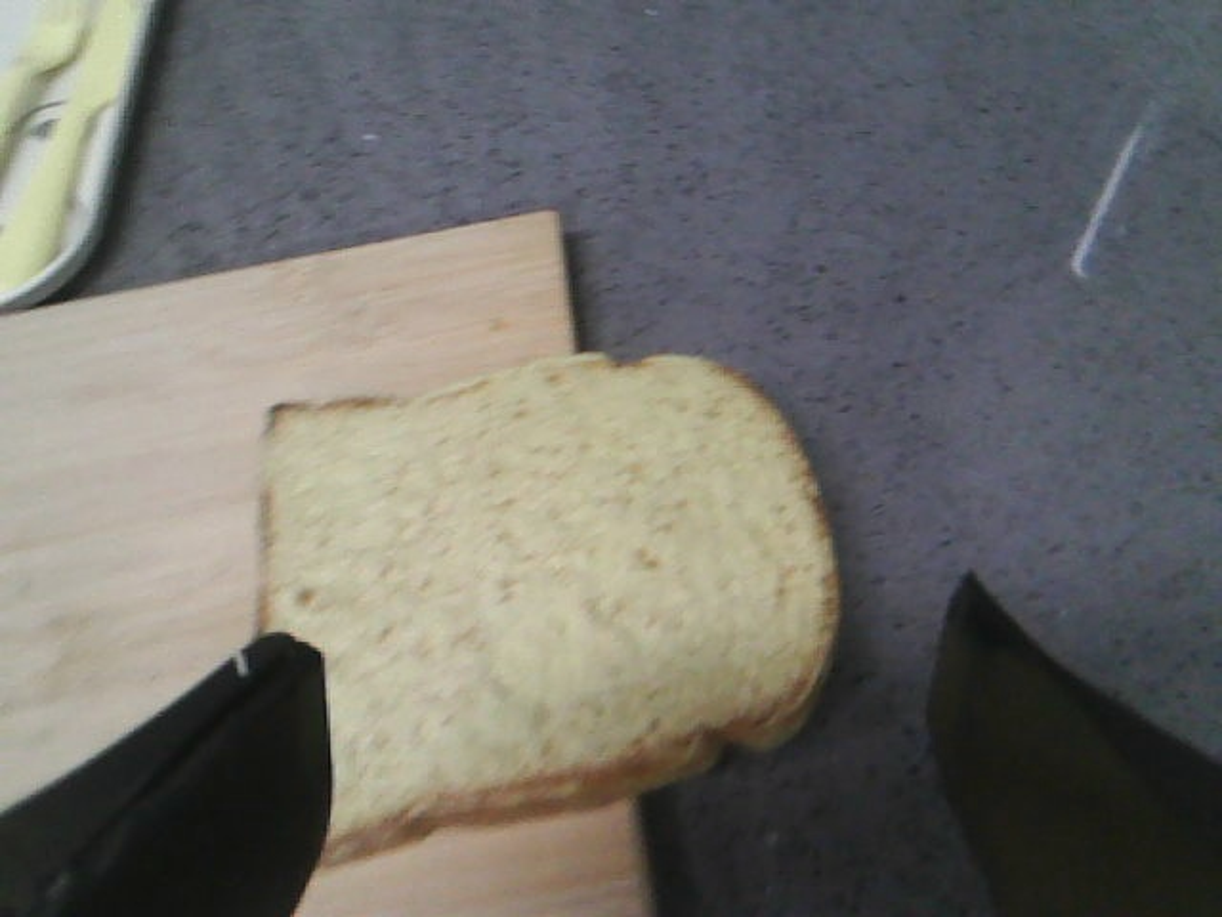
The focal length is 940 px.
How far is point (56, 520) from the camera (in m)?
0.276
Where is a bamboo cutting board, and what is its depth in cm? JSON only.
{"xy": [138, 392], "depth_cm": 29.6}
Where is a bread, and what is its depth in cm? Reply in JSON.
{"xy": [558, 568], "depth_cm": 23.5}
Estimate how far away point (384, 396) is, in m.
0.287
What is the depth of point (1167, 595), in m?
0.249
